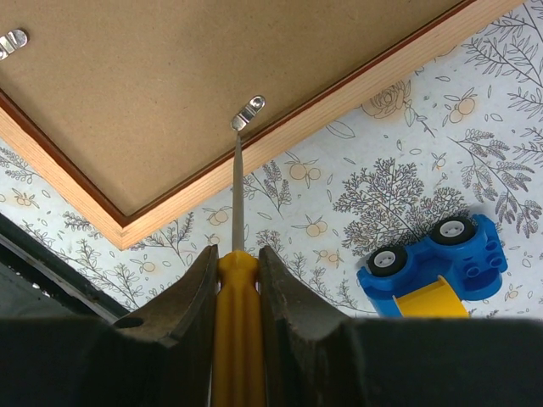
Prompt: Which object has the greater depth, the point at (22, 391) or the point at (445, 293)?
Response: point at (445, 293)

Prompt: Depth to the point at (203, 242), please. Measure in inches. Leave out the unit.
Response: 10.2

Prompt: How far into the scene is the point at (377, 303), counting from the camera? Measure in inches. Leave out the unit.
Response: 10.4

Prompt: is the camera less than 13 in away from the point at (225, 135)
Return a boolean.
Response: True

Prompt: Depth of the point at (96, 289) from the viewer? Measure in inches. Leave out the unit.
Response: 11.2

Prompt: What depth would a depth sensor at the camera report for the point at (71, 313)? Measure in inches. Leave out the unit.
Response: 11.0

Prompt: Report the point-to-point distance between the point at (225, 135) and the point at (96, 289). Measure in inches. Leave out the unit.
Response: 6.8

